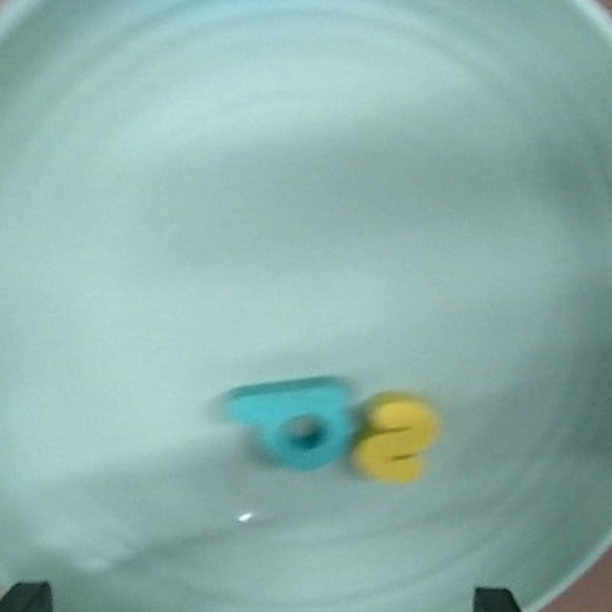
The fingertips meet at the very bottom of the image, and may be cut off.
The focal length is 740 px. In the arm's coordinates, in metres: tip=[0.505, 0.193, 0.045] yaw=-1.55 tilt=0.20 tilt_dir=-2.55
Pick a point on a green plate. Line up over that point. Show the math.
Green plate: at (277, 165)
Spot straight below the gripper: (259, 500)
Error right in the picture ≈ 0.007 m
Error up in the picture ≈ 0.094 m
Picture right, in the arm's axes = (cos(yaw), sin(yaw)) = (cos(-1.55), sin(-1.55)) = (0.021, -1.000)
Picture up, in the arm's axes = (-sin(yaw), cos(yaw)) = (1.000, 0.021)
Move = error right × picture right + error up × picture up = 0.007 × (0.021, -1.000) + 0.094 × (1.000, 0.021) = (0.094, -0.005) m
Goal = tip + move = (0.505, 0.193) + (0.094, -0.005) = (0.599, 0.188) m
Distance to move = √(0.094² + (-0.005)²) = 0.094 m
Lined up to begin with (within 0.02 m)? 0.094 ≥ 0.02, so no
